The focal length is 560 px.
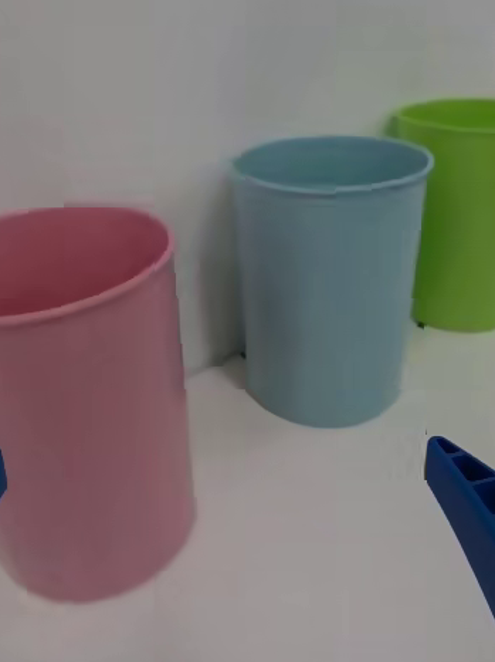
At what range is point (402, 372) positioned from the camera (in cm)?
53.7

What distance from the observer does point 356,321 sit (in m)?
0.451

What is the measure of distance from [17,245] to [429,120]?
48.9 cm

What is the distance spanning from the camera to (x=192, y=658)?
0.342 metres

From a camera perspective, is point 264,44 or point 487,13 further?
point 487,13

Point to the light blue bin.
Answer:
(329, 286)

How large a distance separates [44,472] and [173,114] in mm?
304

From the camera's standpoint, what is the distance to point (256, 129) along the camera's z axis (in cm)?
51.2

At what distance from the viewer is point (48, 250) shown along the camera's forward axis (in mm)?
391

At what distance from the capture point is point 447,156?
0.542 m

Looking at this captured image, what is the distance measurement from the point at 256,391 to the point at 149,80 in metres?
0.293

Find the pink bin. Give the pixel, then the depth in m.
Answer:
[60, 412], 0.289 m

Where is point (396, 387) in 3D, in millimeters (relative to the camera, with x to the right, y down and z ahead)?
(138, 52, 530)

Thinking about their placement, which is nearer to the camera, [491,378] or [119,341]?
[119,341]

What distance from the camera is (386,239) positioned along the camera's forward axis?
1.370ft

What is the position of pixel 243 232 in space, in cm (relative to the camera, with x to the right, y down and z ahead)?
(-0.4, -8.1, 45.4)

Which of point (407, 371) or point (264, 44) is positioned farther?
point (407, 371)

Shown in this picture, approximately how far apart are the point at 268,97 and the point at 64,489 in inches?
14.99

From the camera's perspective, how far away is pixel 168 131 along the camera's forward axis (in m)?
0.461
